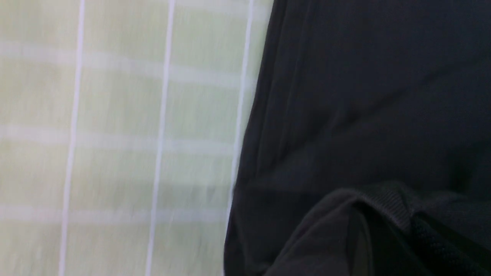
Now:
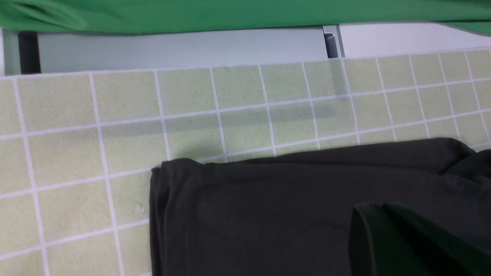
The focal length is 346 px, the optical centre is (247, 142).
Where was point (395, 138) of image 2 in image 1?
out of view
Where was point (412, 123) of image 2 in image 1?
out of view
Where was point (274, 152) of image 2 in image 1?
out of view
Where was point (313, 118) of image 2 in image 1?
out of view
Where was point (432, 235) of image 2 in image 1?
on the gripper
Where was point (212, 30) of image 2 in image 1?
out of view
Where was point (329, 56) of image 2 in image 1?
out of view
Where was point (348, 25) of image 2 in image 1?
out of view
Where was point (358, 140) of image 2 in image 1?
out of view
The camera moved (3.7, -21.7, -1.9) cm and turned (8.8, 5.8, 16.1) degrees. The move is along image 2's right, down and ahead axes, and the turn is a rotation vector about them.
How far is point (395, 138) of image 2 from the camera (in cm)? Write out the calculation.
In image 1: out of view, so can't triangulate
Depth ≈ 36.1 cm
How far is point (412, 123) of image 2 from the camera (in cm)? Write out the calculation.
In image 1: out of view, so can't triangulate
Depth ≈ 37.3 cm
